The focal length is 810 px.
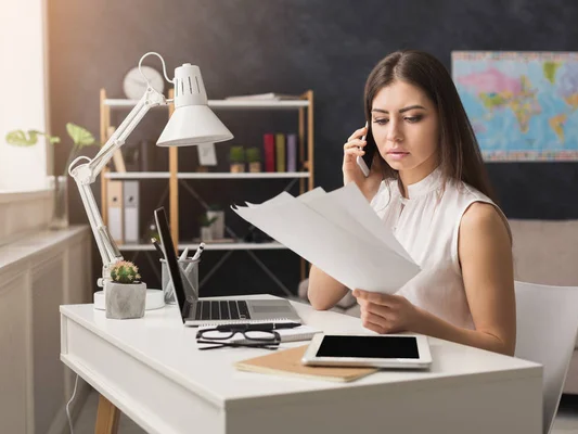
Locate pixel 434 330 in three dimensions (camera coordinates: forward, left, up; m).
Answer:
(1.58, -0.28, -0.22)

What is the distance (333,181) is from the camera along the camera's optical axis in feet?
15.8

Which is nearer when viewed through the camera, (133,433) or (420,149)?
(420,149)

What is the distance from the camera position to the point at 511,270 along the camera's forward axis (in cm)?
168

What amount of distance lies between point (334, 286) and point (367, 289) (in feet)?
1.54

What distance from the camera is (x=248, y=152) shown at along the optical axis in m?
4.41

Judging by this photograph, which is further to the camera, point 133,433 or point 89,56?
point 89,56

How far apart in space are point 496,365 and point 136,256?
3507mm

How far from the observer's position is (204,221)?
440 centimetres

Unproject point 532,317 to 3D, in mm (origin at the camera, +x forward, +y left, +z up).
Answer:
(1881, -565, -232)

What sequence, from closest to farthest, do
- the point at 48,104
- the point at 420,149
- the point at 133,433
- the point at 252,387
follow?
1. the point at 252,387
2. the point at 420,149
3. the point at 133,433
4. the point at 48,104

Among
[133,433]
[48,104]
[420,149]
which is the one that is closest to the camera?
[420,149]

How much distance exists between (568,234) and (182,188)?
2.12 m

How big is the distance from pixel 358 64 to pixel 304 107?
0.43m

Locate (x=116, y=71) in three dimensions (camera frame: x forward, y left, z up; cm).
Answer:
(460, 98, 83)

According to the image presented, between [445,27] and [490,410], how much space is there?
389 centimetres

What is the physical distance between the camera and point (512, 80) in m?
4.90

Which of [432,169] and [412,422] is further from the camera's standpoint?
[432,169]

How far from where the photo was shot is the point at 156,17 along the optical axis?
463cm

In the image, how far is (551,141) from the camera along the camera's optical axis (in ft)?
16.2

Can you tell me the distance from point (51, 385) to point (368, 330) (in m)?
1.73

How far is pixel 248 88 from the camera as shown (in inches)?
185

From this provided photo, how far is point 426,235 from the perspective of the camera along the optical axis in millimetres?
1866
